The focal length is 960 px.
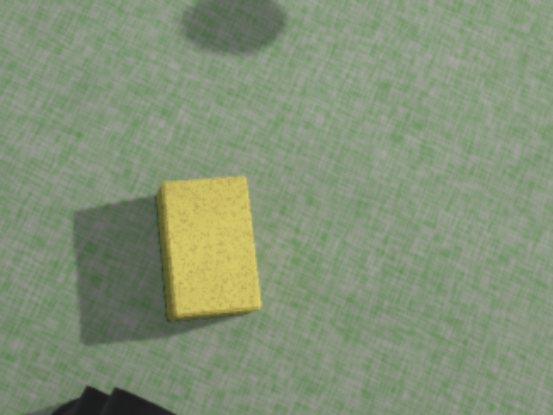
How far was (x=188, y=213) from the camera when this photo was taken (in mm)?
607

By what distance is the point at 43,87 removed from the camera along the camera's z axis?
64.3cm

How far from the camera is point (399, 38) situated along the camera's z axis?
70.9cm

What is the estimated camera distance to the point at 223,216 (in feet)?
2.007

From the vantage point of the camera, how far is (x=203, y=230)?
60.7cm
